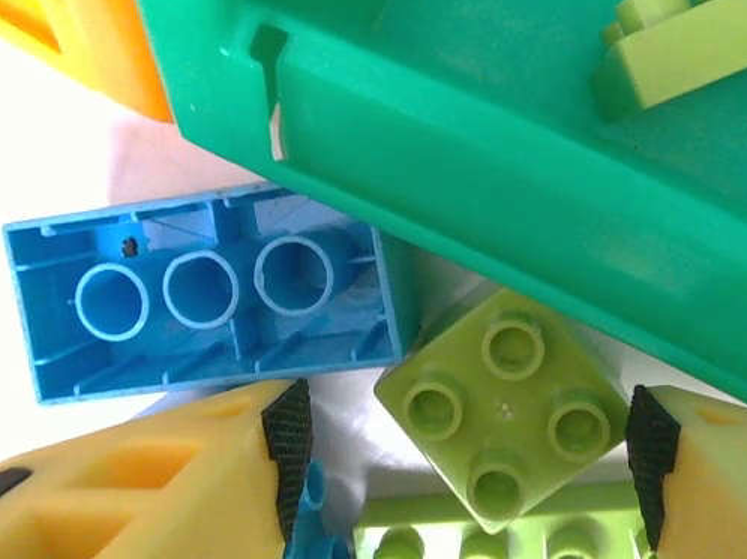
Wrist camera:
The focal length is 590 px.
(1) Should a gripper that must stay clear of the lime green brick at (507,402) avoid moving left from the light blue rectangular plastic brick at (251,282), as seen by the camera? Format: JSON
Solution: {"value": "no"}
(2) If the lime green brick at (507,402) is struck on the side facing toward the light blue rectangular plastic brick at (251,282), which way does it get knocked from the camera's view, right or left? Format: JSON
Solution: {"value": "right"}
